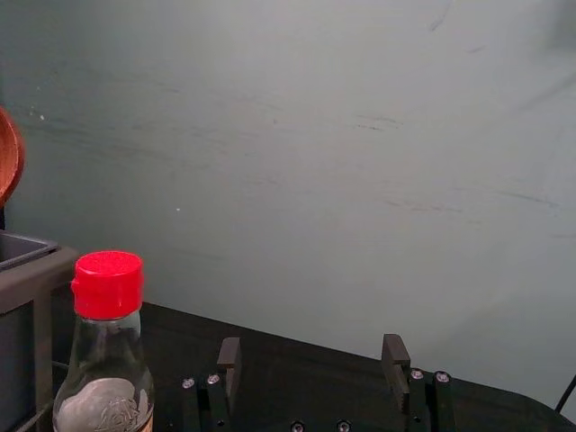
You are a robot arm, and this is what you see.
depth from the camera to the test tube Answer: I don't see a test tube.
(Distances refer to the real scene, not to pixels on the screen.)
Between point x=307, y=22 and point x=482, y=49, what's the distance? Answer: 297 millimeters
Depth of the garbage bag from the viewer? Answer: The camera can't see the garbage bag from here.
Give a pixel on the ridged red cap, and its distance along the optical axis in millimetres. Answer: x=109, y=283, 161 millimeters
